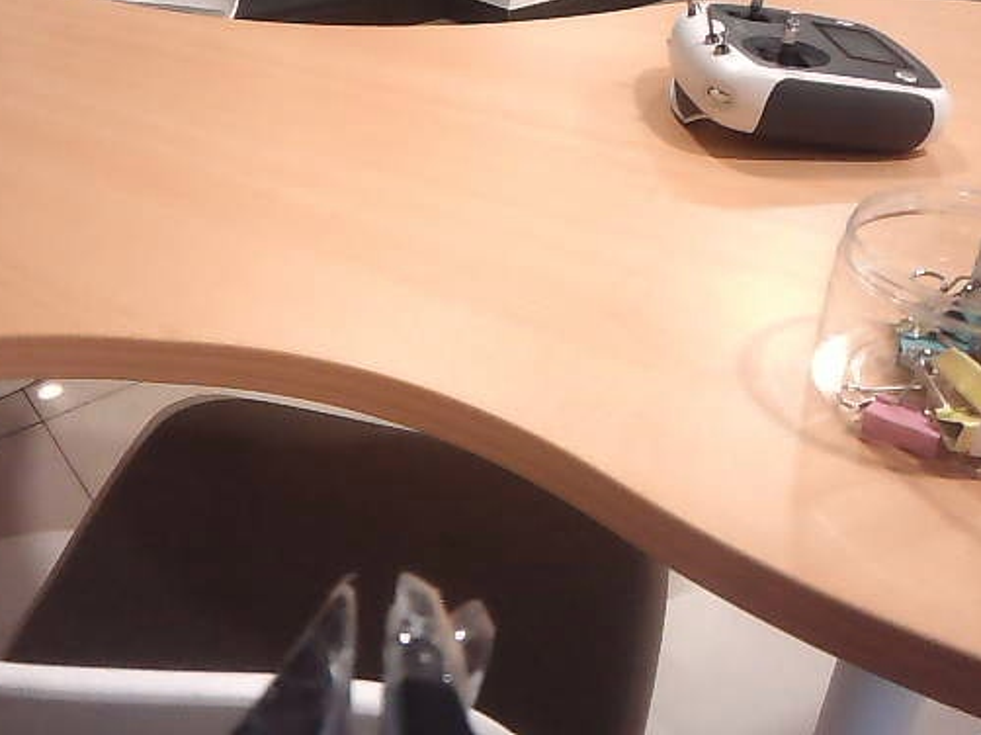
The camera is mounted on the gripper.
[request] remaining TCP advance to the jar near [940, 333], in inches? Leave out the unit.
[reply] 7.5
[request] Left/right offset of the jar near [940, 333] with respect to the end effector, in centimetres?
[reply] right by 17.1
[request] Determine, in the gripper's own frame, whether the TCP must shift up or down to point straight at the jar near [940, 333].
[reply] down
